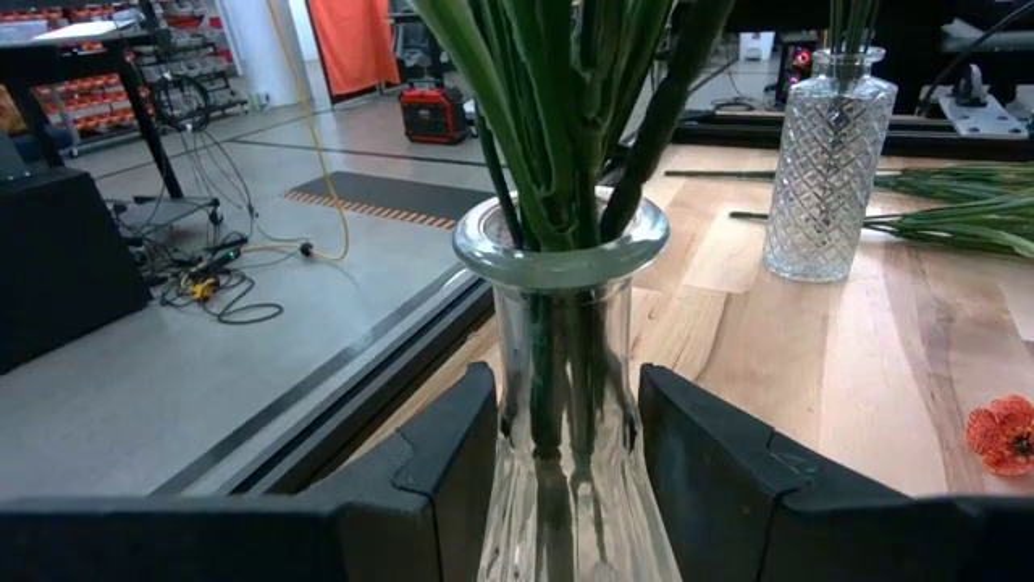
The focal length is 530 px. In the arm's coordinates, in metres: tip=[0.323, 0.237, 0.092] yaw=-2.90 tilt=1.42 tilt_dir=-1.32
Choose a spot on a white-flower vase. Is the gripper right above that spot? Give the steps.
White-flower vase: pixel (563, 307)
Spot straight below the gripper: below the picture
Error right in the picture ≈ 0.000 m
Error up in the picture ≈ -0.014 m (as if seen from straight overhead; perspective puts the point's pixel above the landing spot)
Picture right, in the arm's axes = (cos(yaw), sin(yaw)) = (cos(-2.90), sin(-2.90)) = (-0.971, -0.239)
Picture up, in the arm's axes = (-sin(yaw), cos(yaw)) = (0.239, -0.971)
Move = error right × picture right + error up × picture up = 0.000 × (-0.971, -0.239) + (-0.014) × (0.239, -0.971) = (-0.003, 0.014) m
New position = tip + move = (0.323, 0.237) + (-0.003, 0.014) = (0.320, 0.251) m
Length of the move = √((-0.003)² + 0.014²) = 0.014 m
Lined up (within 0.02 m)? 0.014 < 0.02, so yes
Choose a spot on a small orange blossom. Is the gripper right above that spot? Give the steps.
Small orange blossom: pixel (1000, 435)
Spot straight below the gripper: below the picture
Error right in the picture ≈ 0.174 m
Error up in the picture ≈ 0.068 m
Picture right, in the arm's axes = (cos(yaw), sin(yaw)) = (cos(-2.90), sin(-2.90)) = (-0.971, -0.239)
Picture up, in the arm's axes = (-sin(yaw), cos(yaw)) = (0.239, -0.971)
Move = error right × picture right + error up × picture up = 0.174 × (-0.971, -0.239) + 0.068 × (0.239, -0.971) = (-0.153, -0.108) m
New position = tip + move = (0.323, 0.237) + (-0.153, -0.108) = (0.170, 0.129) m
Length of the move = √((-0.153)² + (-0.108)²) = 0.187 m
Lined up (within 0.02 m)? 0.187 ≥ 0.02, so no
